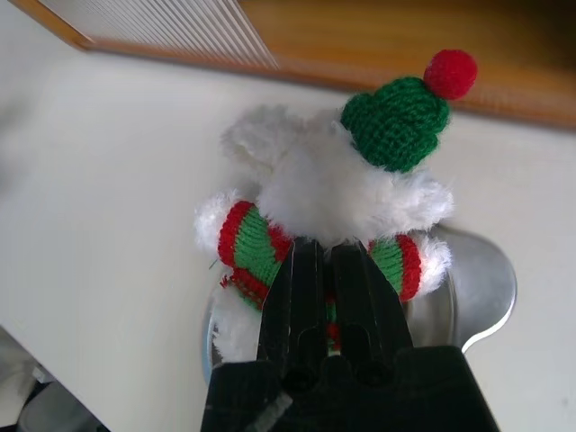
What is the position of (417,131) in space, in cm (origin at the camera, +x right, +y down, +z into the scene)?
(3.9, -2.5, 10.6)

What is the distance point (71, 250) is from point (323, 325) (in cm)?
27.0

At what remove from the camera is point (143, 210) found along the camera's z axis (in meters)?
0.265

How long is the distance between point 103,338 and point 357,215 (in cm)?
21.2

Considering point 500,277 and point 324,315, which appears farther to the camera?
point 500,277

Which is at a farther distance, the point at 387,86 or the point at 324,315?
the point at 387,86

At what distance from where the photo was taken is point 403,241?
12.0 centimetres

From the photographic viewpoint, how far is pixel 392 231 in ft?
0.363

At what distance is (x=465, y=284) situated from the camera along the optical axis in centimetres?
16.4

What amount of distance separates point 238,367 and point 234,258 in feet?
0.235

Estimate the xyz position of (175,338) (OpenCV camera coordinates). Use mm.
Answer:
(-69, 77, 215)

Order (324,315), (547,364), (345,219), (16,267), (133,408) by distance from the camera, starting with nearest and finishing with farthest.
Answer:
(324,315) → (345,219) → (547,364) → (133,408) → (16,267)

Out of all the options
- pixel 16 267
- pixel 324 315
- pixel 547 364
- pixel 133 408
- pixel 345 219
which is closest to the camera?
pixel 324 315

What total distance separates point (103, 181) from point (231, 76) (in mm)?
137

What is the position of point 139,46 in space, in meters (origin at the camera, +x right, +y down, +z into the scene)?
(-0.128, -0.145, 0.300)

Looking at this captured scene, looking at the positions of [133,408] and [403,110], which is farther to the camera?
[133,408]

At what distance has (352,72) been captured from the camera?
222 millimetres

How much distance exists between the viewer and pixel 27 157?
0.339 metres

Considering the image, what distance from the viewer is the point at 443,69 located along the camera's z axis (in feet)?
0.324

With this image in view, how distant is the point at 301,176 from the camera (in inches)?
4.42

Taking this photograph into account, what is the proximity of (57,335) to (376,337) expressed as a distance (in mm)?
265

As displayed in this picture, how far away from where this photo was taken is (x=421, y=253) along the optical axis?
0.402 feet

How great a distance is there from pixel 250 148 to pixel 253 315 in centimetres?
6.9
